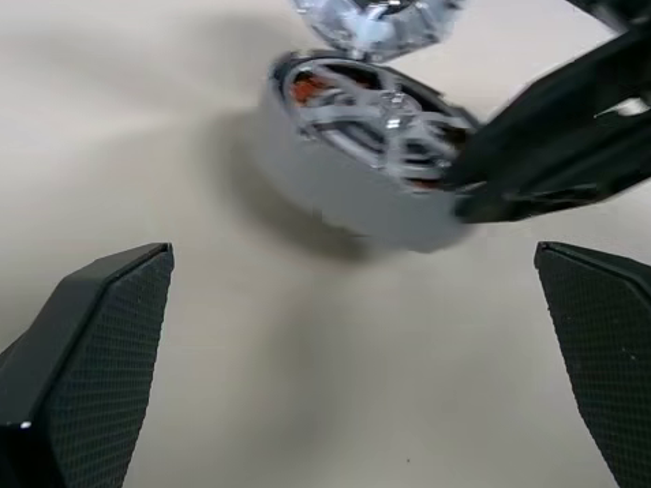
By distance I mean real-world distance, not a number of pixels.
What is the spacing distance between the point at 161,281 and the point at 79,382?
0.034 meters

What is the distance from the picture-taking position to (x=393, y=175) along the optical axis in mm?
171

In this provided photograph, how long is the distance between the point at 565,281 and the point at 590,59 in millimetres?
86

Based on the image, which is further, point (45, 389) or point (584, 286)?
point (584, 286)

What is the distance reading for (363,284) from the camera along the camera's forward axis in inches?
7.71

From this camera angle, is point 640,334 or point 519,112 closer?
point 640,334

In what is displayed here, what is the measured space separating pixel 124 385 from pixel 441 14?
0.599ft

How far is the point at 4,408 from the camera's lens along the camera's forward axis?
2.21 inches

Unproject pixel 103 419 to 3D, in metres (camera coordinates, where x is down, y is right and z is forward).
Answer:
(0.023, -0.029, 0.070)

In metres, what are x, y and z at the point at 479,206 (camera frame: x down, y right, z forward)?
(-0.011, 0.046, 0.163)

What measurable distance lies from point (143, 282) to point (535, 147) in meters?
0.115

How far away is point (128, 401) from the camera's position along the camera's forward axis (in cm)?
7.9

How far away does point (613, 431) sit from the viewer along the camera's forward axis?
0.261 feet

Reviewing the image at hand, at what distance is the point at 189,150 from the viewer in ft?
0.678

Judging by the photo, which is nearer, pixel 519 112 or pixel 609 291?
pixel 609 291

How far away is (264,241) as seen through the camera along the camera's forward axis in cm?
19.2

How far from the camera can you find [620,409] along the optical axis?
7.8 centimetres

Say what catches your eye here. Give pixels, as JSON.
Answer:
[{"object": "grey wall", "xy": [325, 181]}]
